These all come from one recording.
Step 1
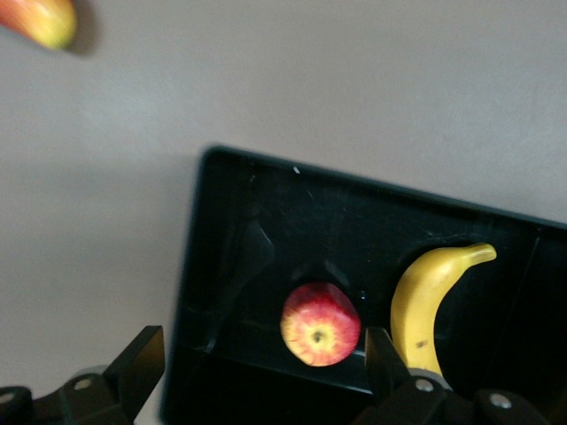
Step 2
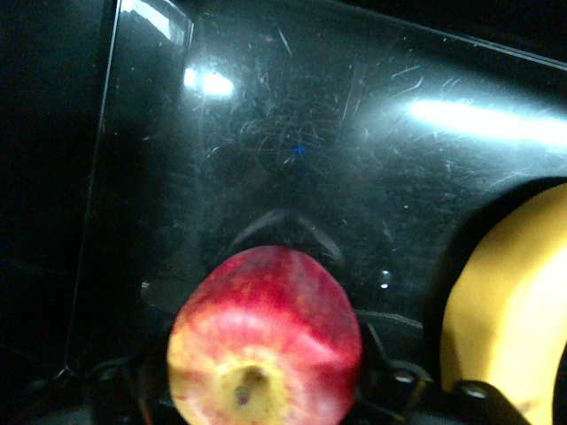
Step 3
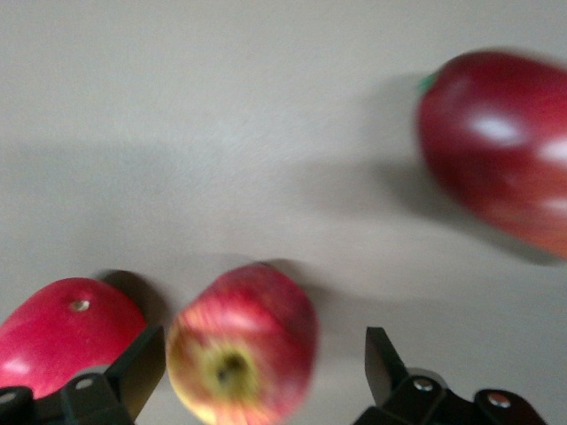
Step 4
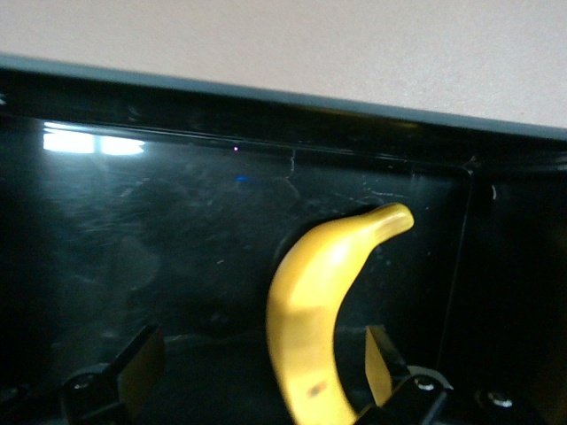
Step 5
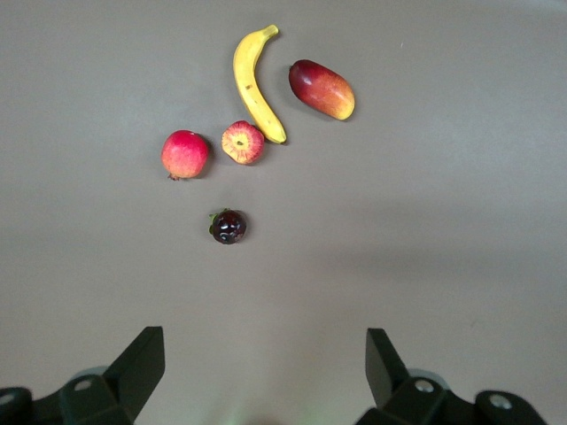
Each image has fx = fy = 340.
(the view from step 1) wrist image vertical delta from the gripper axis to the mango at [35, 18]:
up: 21.9 centimetres
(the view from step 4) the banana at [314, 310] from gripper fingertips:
3.2 centimetres
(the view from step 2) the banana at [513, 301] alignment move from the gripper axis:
right: 9.4 centimetres, up: 3.4 centimetres
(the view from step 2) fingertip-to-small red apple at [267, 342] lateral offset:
right: 0.4 centimetres
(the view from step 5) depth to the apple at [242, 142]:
54.8 centimetres
